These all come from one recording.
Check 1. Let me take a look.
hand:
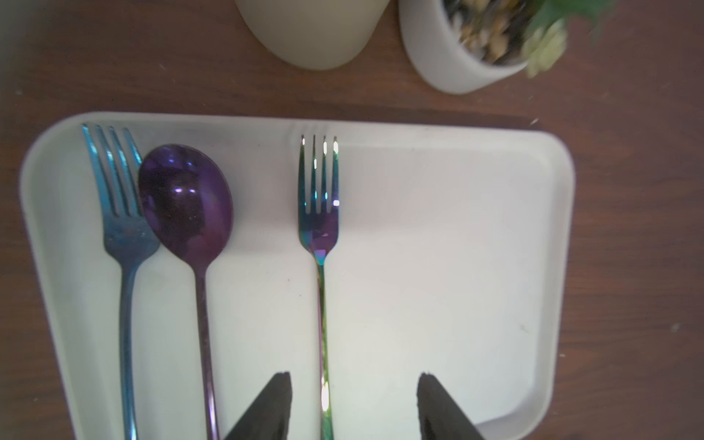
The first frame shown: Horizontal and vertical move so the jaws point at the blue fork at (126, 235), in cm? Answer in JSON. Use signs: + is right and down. {"right_cm": -11.1, "down_cm": -3.3}
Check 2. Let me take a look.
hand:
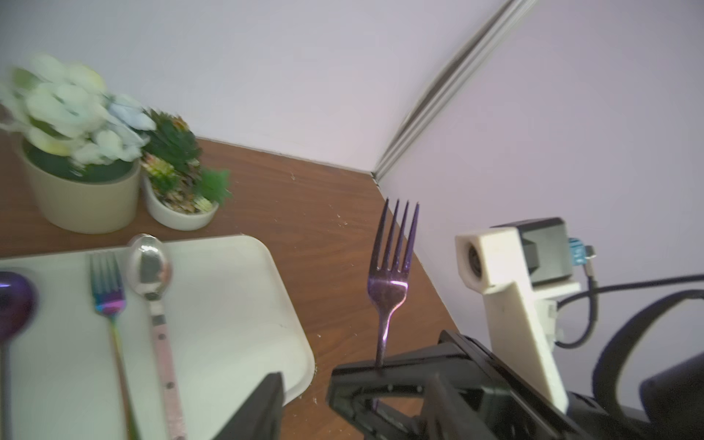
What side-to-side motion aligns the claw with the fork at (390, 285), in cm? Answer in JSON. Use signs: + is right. {"right_cm": 2.3}
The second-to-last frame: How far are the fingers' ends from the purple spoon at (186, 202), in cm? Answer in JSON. {"answer_cm": 10.2}
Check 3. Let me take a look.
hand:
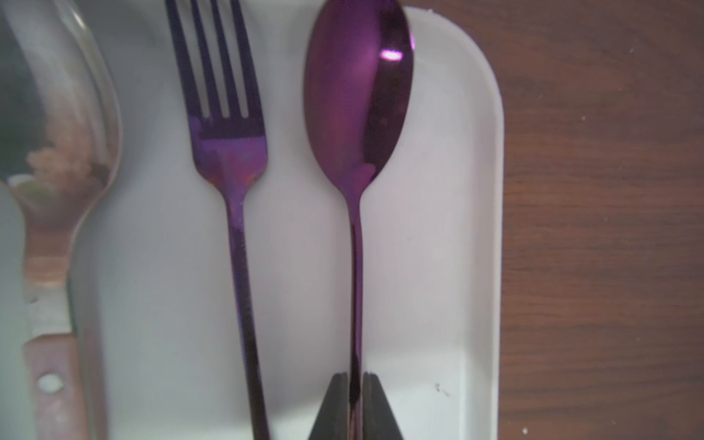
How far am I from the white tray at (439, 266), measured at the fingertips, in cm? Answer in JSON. {"answer_cm": 5.4}
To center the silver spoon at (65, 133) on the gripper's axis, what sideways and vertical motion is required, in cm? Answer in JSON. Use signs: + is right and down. {"right_cm": -7.9, "down_cm": -8.1}
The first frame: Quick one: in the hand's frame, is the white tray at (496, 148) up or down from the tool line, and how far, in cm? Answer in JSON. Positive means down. {"down_cm": -5.9}
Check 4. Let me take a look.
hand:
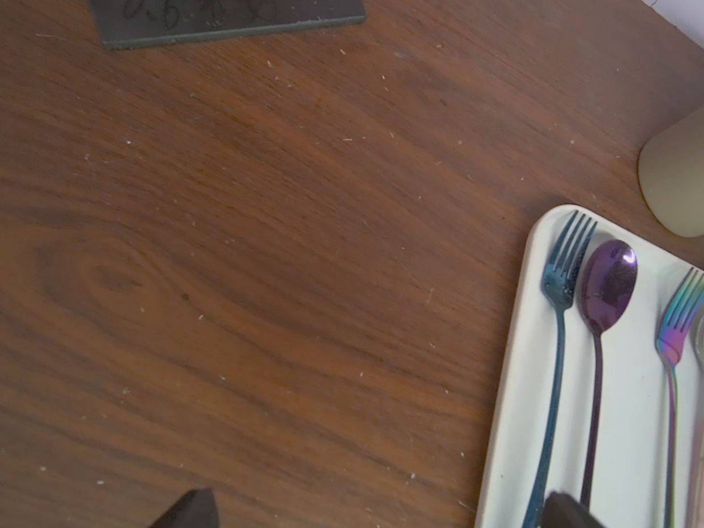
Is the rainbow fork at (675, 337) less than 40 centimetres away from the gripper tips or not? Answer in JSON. {"answer": true}
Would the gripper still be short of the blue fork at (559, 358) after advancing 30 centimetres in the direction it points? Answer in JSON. {"answer": false}
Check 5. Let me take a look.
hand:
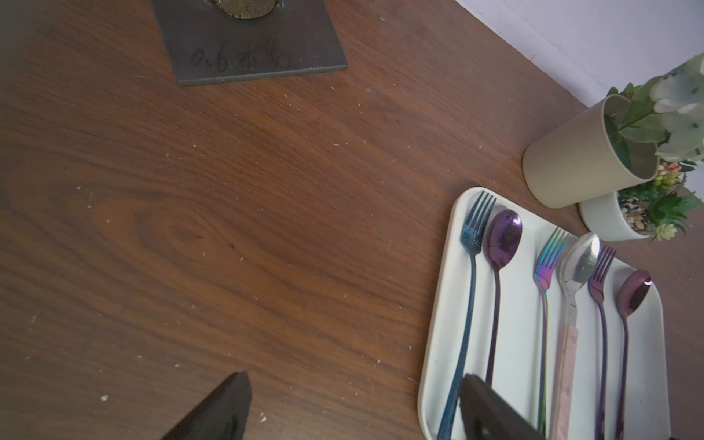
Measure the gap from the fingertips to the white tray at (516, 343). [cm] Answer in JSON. {"answer_cm": 23.5}
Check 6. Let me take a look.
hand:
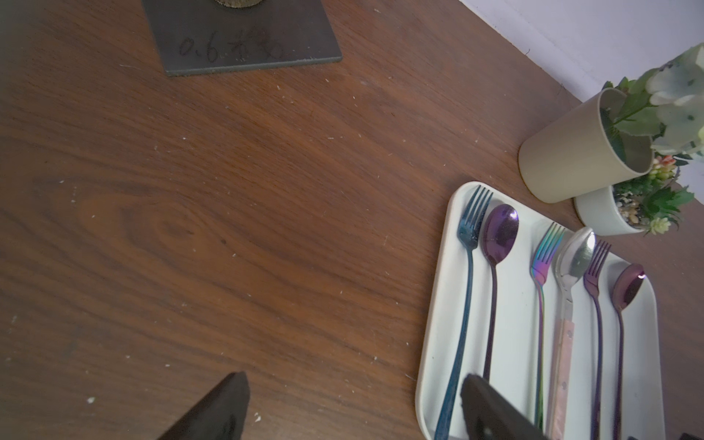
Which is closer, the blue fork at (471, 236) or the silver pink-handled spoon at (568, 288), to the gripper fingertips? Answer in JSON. {"answer": "blue fork"}
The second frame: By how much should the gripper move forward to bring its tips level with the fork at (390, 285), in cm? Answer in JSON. {"answer_cm": 5.8}
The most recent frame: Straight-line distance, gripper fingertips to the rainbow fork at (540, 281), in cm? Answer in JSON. {"answer_cm": 27.5}
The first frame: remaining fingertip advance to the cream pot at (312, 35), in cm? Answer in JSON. {"answer_cm": 7.2}
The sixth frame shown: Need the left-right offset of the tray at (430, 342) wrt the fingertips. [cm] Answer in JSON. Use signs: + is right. {"right_cm": 6.8}
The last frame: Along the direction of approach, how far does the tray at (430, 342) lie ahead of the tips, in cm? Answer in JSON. {"answer_cm": 8.9}
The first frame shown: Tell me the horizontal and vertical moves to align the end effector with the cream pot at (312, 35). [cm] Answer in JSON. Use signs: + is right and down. {"right_cm": -1.7, "down_cm": -11.3}
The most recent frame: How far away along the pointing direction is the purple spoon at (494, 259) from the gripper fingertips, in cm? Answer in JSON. {"answer_cm": 15.1}
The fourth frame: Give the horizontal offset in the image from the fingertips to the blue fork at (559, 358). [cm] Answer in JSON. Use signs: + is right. {"right_cm": 11.5}
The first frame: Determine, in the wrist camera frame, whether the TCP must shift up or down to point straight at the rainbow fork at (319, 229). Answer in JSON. {"answer": "up"}
